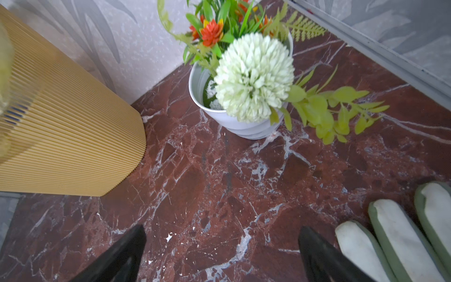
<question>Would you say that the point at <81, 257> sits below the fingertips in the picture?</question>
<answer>yes</answer>
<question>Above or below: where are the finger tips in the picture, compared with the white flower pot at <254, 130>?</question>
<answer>below</answer>
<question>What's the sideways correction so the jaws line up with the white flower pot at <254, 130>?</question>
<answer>0.050 m to the right</answer>
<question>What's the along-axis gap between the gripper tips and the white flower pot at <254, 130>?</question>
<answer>0.138 m</answer>
